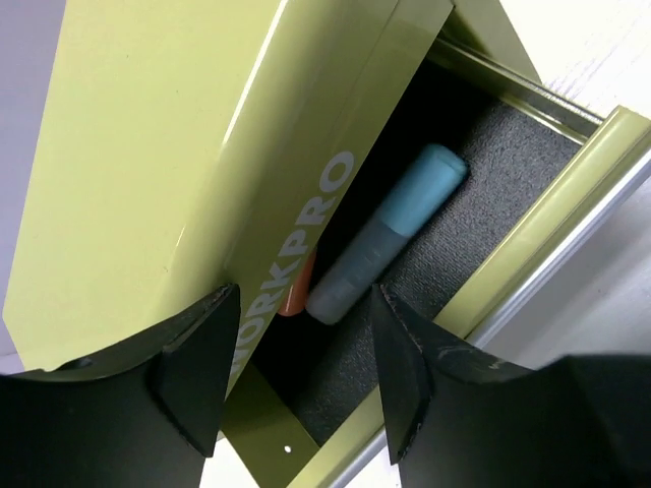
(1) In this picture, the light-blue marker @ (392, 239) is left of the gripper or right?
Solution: right
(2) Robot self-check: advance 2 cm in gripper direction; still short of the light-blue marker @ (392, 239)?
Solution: Yes.
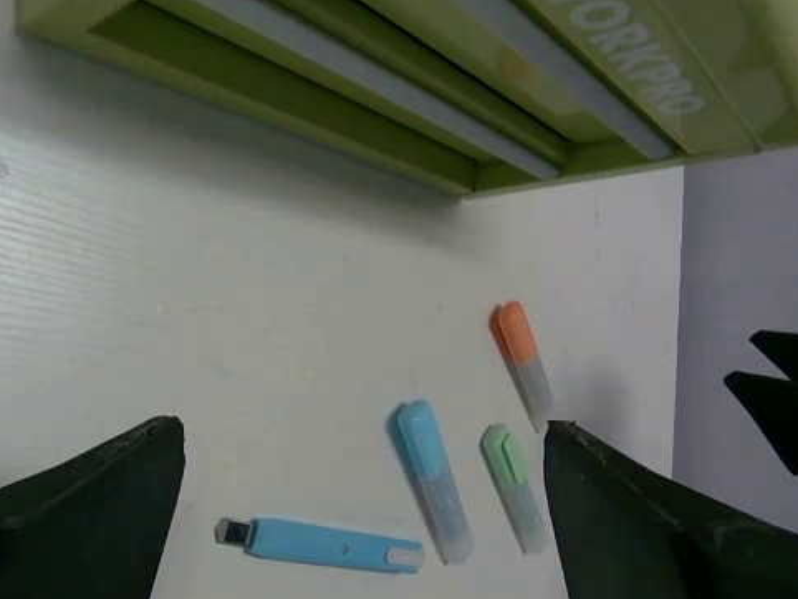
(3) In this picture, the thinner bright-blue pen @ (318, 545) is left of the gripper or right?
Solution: left
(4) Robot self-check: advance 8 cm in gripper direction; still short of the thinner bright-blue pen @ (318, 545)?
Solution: No.
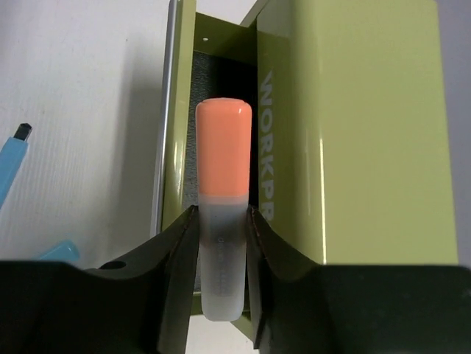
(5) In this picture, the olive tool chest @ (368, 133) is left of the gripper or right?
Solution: right
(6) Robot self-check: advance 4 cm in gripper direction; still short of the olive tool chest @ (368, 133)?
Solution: Yes.
